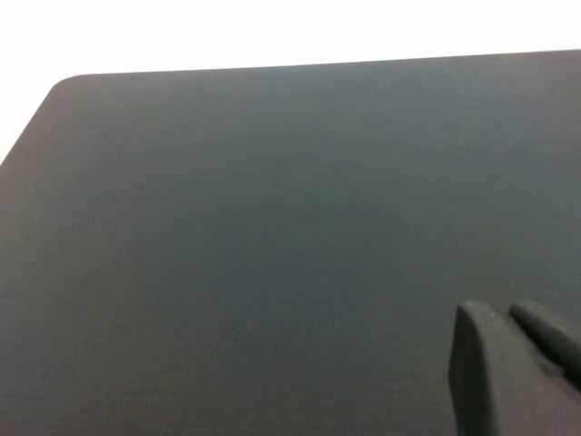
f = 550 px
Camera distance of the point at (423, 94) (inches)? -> 19.0 in
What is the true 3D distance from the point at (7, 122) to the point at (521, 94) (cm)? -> 56.4 cm
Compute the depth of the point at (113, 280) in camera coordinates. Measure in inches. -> 14.0 in
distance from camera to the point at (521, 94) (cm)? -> 46.1 cm
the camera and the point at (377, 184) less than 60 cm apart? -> Yes
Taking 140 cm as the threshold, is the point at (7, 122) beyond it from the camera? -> No
